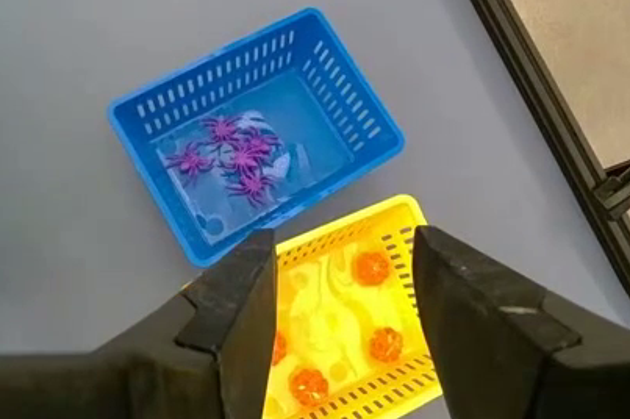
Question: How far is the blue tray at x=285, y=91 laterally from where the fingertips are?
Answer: left 1.6 centimetres

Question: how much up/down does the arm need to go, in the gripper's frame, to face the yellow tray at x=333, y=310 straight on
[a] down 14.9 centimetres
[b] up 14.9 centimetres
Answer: [a] down 14.9 centimetres

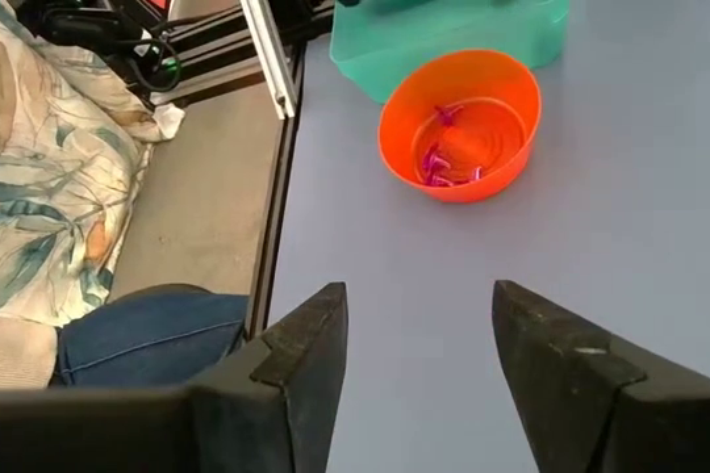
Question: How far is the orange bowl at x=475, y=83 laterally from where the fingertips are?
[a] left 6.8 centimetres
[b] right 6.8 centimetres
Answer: [b] right 6.8 centimetres

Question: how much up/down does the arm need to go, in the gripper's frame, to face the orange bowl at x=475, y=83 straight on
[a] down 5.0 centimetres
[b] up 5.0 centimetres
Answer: [b] up 5.0 centimetres

